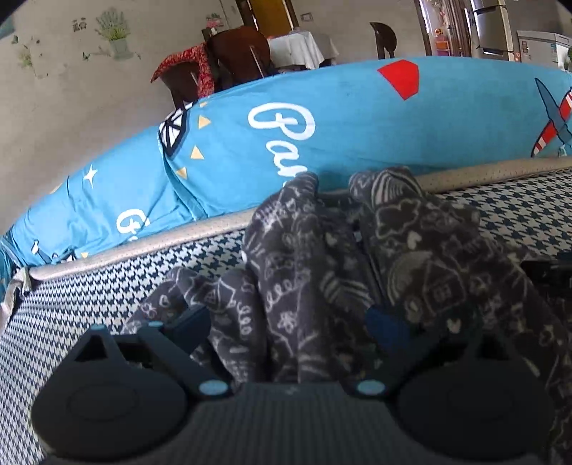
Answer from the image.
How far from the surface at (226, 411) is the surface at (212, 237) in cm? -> 32.8 centimetres
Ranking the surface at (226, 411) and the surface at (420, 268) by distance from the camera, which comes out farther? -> the surface at (420, 268)
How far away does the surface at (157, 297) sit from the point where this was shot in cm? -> 24.3 centimetres
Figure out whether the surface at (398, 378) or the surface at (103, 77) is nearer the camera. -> the surface at (398, 378)
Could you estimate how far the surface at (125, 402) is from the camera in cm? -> 4.8 centimetres
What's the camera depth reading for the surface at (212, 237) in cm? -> 36.1 centimetres
